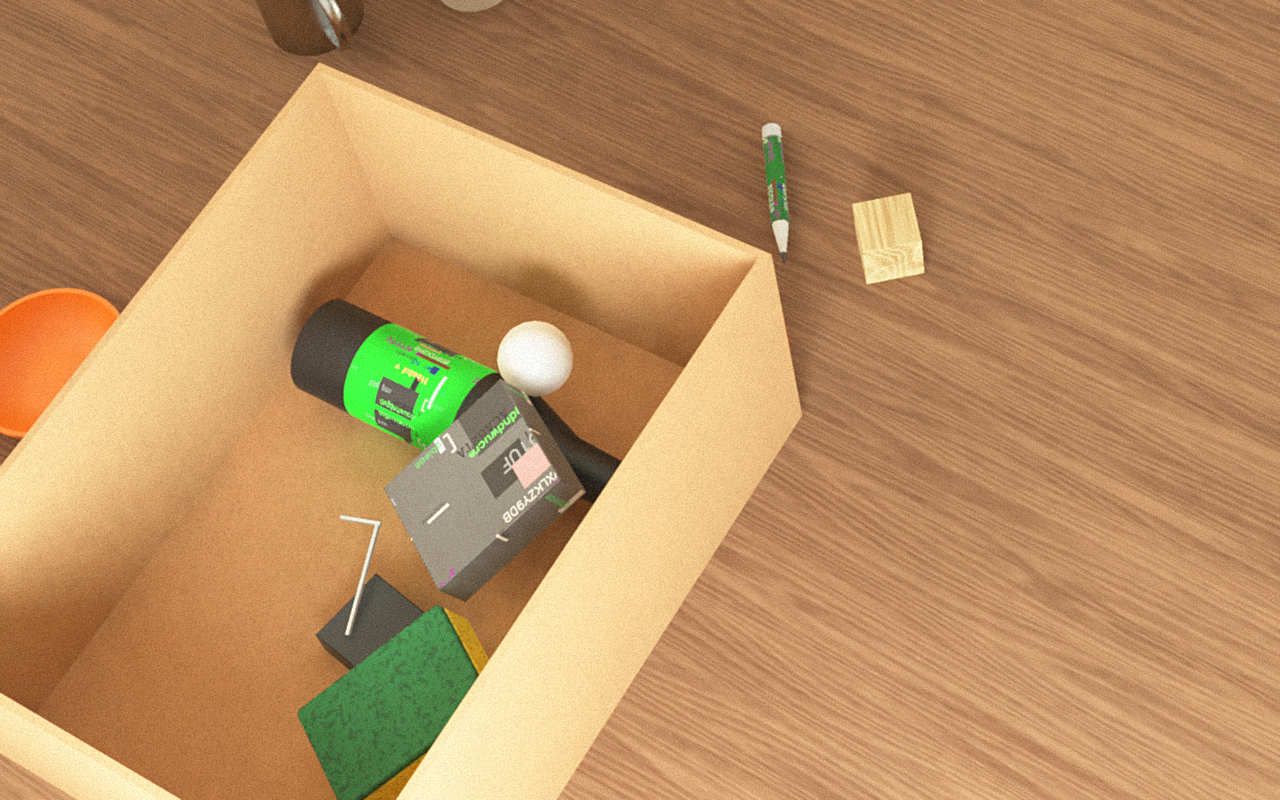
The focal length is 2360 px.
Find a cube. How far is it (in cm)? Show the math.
Pixel: (888, 238)
Opposite edges: (881, 198), (896, 277)
Size in pixels = sqrt((896 - 881)^2 + (277 - 198)^2) = 80 px
True size ≈ 4.8 cm
Distance from the camera = focal length * true size / size in pixels = 2360 * 4.8 / 80 = 141.6 cm
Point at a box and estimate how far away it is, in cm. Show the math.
Pixel: (483, 491)
Opposite edges: (417, 549), (548, 431)
Size in pixels = sqrt((548 - 417)^2 + (549 - 431)^2) = 176 px
True size ≈ 9.8 cm
Distance from the camera = focal length * true size / size in pixels = 2360 * 9.8 / 176 = 131.4 cm
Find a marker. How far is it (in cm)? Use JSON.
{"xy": [776, 185], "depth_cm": 144.9}
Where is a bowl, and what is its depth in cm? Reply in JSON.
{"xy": [45, 350], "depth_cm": 148.1}
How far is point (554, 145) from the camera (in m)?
1.505
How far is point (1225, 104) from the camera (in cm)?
144.2
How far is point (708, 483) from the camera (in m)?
1.289
